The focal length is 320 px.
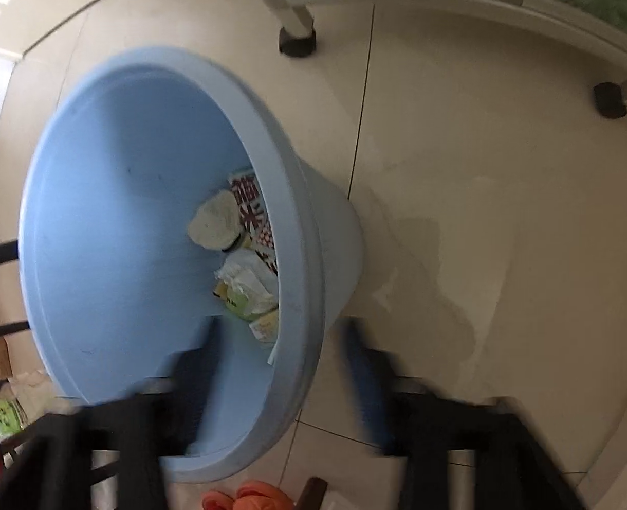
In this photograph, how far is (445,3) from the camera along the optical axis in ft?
0.663

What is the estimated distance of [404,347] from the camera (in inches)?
13.58

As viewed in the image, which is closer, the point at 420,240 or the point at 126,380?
the point at 126,380

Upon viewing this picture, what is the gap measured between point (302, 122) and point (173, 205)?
0.183 meters

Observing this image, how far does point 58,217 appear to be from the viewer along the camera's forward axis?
19.5cm

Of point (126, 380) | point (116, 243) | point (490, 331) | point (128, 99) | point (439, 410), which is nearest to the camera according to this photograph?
point (439, 410)

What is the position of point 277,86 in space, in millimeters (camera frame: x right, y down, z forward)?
(-43, -219, 371)

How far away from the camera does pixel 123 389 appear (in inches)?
8.14

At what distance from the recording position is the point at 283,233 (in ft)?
0.343

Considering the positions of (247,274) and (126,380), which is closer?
(126,380)

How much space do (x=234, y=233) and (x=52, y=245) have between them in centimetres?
19.5

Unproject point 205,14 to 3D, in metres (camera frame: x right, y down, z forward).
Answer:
(-0.172, -0.408, 0.401)

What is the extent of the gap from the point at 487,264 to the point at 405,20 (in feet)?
1.005

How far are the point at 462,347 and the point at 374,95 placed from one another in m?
0.302

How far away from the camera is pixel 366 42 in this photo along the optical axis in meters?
0.326

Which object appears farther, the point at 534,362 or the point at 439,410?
the point at 534,362

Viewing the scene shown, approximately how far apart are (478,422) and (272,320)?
221mm

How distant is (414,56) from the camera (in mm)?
309

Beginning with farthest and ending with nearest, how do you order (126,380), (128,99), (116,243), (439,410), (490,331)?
(490,331)
(116,243)
(126,380)
(128,99)
(439,410)

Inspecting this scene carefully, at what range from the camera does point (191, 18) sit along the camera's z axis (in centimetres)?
41.0

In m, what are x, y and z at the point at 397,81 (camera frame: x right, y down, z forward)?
(0.102, -0.199, 0.321)

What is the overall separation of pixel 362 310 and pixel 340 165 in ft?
0.546

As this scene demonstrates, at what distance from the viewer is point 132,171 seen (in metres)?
0.240
